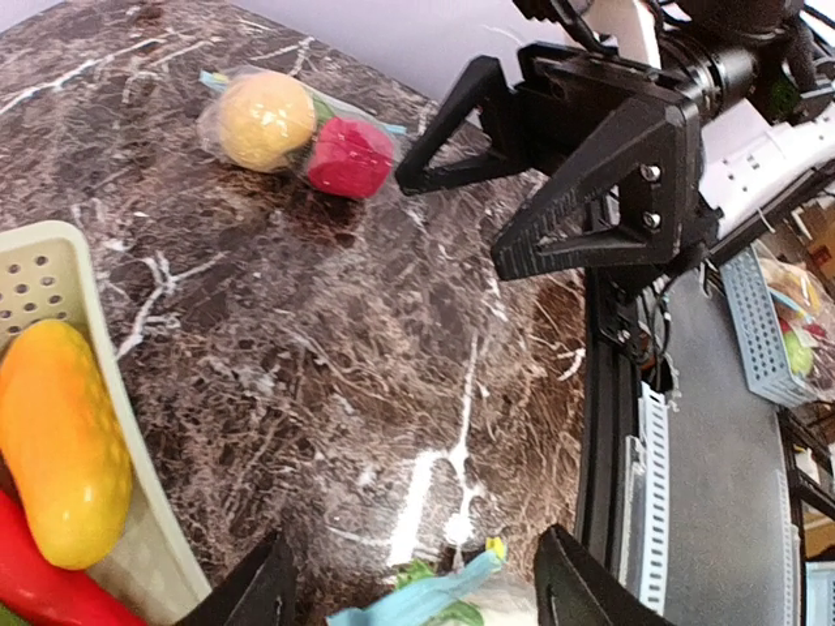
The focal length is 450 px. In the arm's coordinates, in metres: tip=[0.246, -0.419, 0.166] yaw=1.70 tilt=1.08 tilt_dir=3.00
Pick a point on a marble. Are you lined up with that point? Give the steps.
Marble: at (341, 384)
Going straight down, the gripper lands at: (285, 563)
Error right in the image ≈ 0.025 m
Error up in the image ≈ 0.113 m
Image right, in the arm's axes = (cos(yaw), sin(yaw)) = (cos(1.70), sin(1.70)) = (-0.129, 0.992)
Image up, in the arm's axes = (-sin(yaw), cos(yaw)) = (-0.992, -0.129)
Move = error right × image right + error up × image up = 0.025 × (-0.129, 0.992) + 0.113 × (-0.992, -0.129) = (-0.115, 0.010) m
Target = tip + move = (0.246, -0.419) + (-0.115, 0.010) = (0.131, -0.409) m
Distance to move = √((-0.115)² + 0.010²) = 0.115 m
Lined up (within 0.02 m)? 0.115 ≥ 0.02, so no
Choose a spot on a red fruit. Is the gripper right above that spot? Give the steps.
Red fruit: at (352, 162)
Going straight down, the gripper lands at: (285, 563)
Error right in the image ≈ 0.003 m
Error up in the image ≈ 0.262 m
Image right, in the arm's axes = (cos(yaw), sin(yaw)) = (cos(1.70), sin(1.70)) = (-0.129, 0.992)
Image up, in the arm's axes = (-sin(yaw), cos(yaw)) = (-0.992, -0.129)
Move = error right × image right + error up × image up = 0.003 × (-0.129, 0.992) + 0.262 × (-0.992, -0.129) = (-0.260, -0.031) m
Target = tip + move = (0.246, -0.419) + (-0.260, -0.031) = (-0.014, -0.450) m
Distance to move = √((-0.260)² + (-0.031)²) = 0.262 m
Lined up (within 0.02 m)? 0.262 ≥ 0.02, so no
